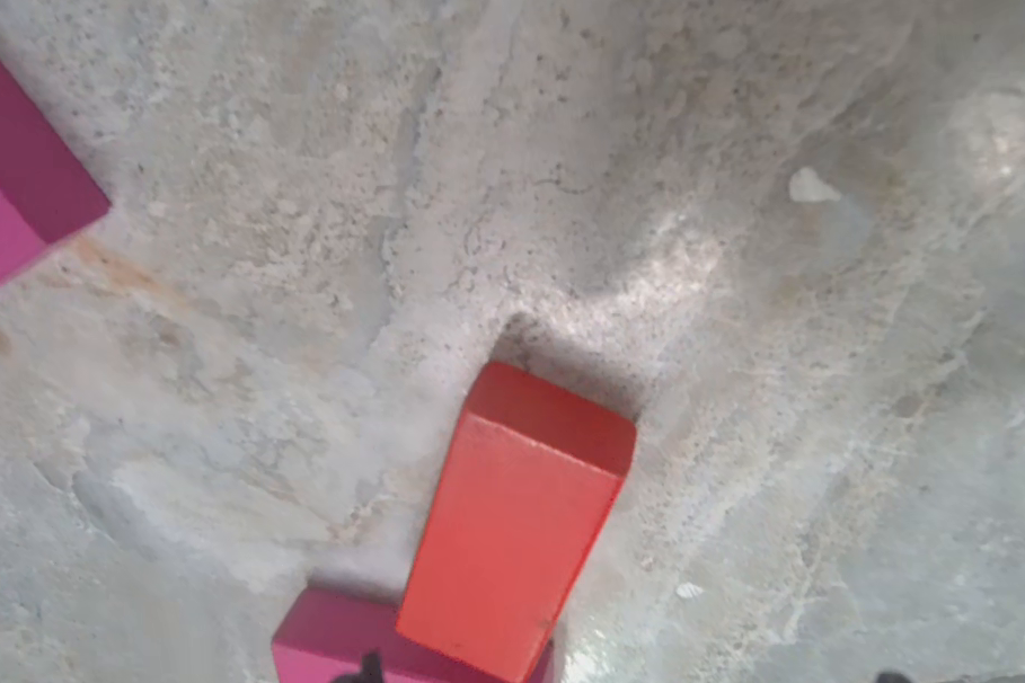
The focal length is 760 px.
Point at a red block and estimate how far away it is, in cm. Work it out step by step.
Position in the image: (539, 454)
Edges: (436, 492), (585, 557)
Size in the image = sqrt((585 - 436)**2 + (557 - 492)**2) = 163 px
Real size ~ 2.8 cm
Distance = focal length * real size / size in the image = 760 * 2.8 / 163 = 13.1 cm
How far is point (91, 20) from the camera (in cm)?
12.4
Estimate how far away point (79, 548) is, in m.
0.190
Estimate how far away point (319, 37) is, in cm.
11.7
